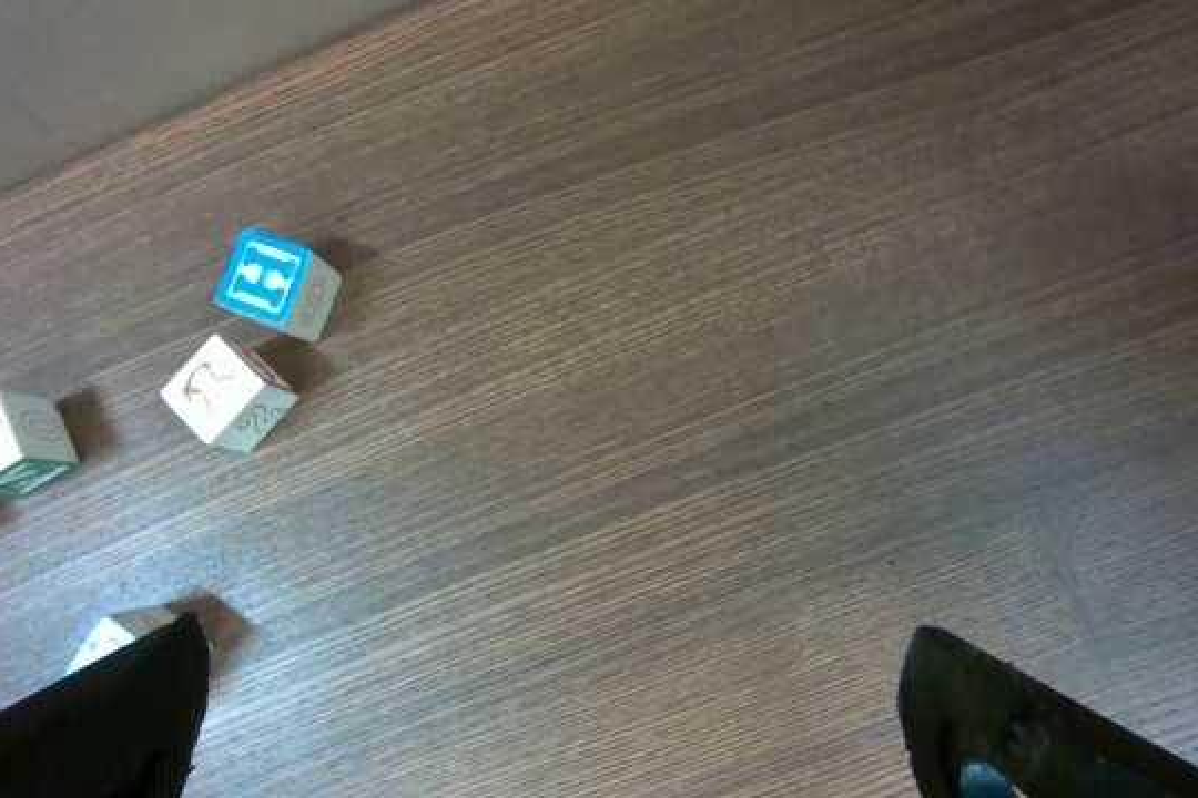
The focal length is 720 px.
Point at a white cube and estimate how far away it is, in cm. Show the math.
Pixel: (229, 395)
Edges: (191, 358), (265, 432)
Span in pixels = √((265 − 191)² + (432 − 358)²) = 105 px
Real span ≈ 3.8 cm
Distance = focal length × real span / span in pixels = 720 × 3.8 / 105 = 26.1 cm
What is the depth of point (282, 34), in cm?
30.4
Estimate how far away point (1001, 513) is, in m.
0.26
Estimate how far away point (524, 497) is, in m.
0.27
